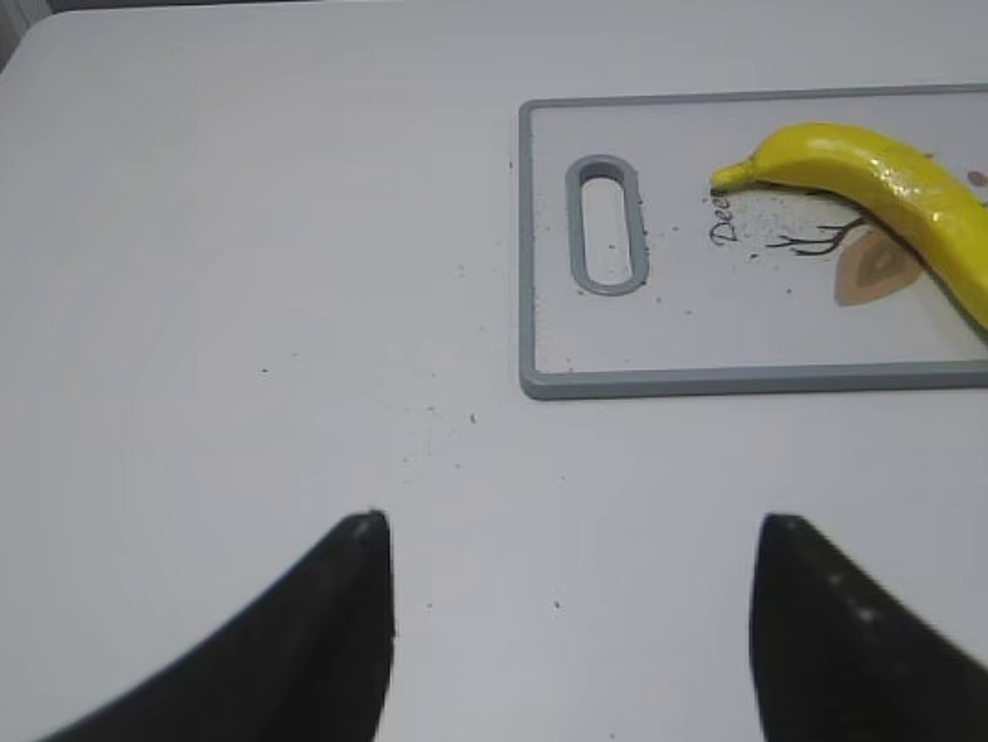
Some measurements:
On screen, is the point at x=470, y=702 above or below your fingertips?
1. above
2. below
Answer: 2.
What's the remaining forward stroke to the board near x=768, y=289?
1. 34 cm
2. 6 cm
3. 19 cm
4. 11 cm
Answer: 1.
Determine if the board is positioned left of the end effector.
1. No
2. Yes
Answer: 1.
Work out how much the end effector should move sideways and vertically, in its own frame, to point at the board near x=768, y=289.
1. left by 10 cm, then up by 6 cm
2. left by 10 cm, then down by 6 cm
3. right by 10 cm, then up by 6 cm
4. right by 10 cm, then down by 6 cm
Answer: 4.
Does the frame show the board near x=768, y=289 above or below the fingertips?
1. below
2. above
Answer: 2.
